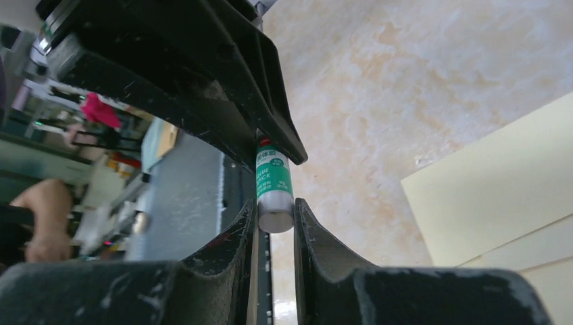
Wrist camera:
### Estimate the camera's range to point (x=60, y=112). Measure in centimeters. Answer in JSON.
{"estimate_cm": 312.6}

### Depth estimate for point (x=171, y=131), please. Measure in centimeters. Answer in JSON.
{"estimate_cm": 84.6}

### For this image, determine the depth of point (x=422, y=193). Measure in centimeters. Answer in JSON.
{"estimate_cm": 28.1}

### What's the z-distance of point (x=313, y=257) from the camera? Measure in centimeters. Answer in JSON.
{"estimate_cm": 7.8}

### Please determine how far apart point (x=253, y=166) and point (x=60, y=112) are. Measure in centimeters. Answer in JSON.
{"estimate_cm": 386.7}

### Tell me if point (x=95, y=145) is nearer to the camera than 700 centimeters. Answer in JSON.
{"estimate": true}

